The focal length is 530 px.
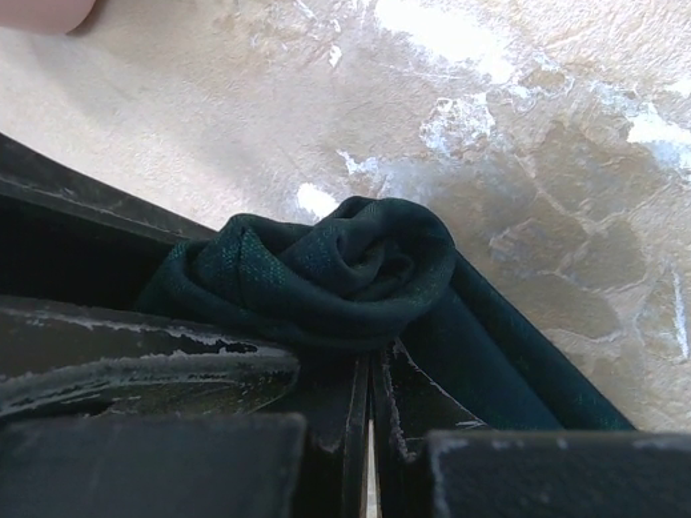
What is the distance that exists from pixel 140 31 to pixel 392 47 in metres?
0.098

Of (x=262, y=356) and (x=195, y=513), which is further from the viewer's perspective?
(x=262, y=356)

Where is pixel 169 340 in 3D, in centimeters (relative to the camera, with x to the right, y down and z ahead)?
(-2.2, 1.0, 6.7)

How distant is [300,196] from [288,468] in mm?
136

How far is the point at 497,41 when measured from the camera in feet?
0.432

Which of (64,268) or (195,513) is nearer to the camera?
(195,513)

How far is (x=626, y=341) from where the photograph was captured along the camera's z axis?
0.125 metres

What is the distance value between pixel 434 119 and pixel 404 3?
0.107 feet

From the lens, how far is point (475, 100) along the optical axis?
13.6 centimetres

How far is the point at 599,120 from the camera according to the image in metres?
0.122

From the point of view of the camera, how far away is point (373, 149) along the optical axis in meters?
0.151

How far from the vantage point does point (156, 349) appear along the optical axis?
0.211 feet

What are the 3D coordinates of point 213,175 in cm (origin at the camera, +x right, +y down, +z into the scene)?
(-4.4, -2.8, 18.0)

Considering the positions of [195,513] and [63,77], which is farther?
[63,77]

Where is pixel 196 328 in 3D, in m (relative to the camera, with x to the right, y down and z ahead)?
(-0.020, 0.009, 0.072)

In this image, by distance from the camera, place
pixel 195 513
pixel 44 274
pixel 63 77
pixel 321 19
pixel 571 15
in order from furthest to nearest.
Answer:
pixel 63 77, pixel 321 19, pixel 571 15, pixel 44 274, pixel 195 513

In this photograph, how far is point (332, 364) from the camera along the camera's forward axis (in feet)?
0.341

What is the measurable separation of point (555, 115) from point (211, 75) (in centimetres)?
11.1

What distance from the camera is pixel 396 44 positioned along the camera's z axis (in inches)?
5.68

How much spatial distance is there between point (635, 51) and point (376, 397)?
0.324 feet

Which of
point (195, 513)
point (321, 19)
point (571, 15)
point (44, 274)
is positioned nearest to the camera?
point (195, 513)

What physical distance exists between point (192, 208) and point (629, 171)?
0.138m

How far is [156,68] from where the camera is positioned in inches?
7.36
